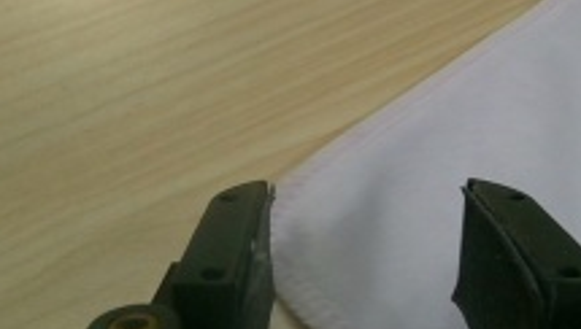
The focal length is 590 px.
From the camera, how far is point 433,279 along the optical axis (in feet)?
0.411

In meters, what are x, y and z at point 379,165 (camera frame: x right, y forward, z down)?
(0.022, 0.145, 0.000)

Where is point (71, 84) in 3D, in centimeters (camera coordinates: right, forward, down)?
(-5.4, 14.6, -1.9)

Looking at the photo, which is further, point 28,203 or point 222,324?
point 28,203

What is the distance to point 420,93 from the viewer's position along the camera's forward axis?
16.1 cm

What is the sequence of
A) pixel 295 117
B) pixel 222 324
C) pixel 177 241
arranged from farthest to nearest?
pixel 295 117 > pixel 177 241 > pixel 222 324

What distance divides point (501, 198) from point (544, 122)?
0.082 meters

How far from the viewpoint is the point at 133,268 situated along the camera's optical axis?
12.3 centimetres

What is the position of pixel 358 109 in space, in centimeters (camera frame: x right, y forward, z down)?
(1.8, 15.5, -1.5)

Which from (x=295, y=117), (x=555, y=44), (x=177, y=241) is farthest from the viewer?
(x=555, y=44)

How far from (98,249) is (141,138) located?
2.9 centimetres

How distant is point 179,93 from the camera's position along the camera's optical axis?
0.149m

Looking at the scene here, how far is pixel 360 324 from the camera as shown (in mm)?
122

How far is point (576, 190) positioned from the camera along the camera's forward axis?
0.493ft

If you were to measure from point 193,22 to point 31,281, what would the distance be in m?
0.081

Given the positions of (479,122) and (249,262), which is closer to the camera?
(249,262)

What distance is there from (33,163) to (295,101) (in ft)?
0.212

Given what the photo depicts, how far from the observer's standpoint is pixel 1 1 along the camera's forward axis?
0.517 ft

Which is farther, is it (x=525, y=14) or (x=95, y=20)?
(x=525, y=14)

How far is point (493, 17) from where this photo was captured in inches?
7.24

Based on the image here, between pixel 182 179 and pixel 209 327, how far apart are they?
6.8cm

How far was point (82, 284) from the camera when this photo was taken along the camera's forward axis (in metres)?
0.119
